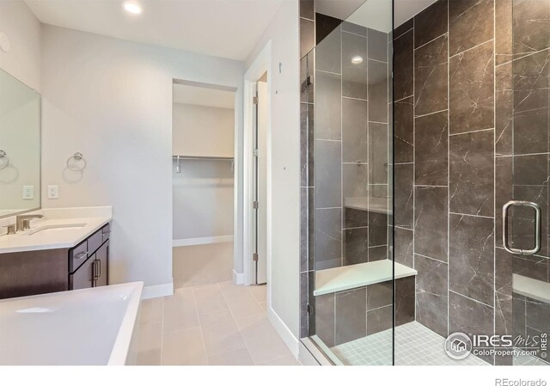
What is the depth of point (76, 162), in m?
2.38
